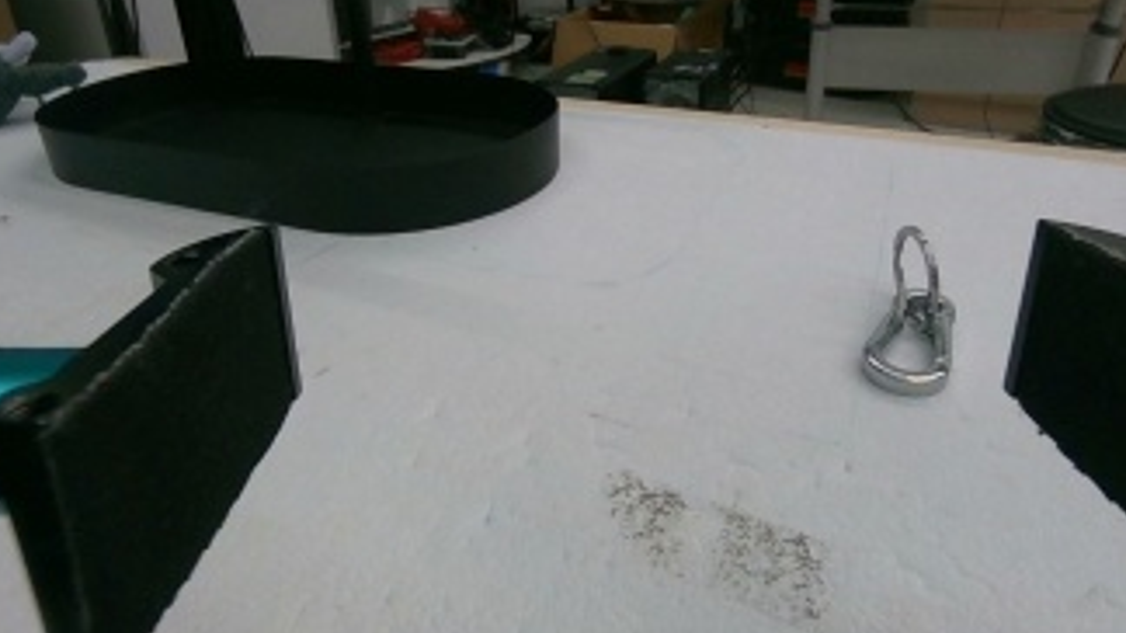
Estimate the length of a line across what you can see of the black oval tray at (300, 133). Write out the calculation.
True size ≈ 25.8 cm
Edge pixels: (39, 130), (556, 158)
Size in pixels = √((556 − 39)² + (158 − 130)²) = 518 px
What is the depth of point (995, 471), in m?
0.184
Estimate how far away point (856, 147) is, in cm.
39.1
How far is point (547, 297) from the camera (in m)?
0.267
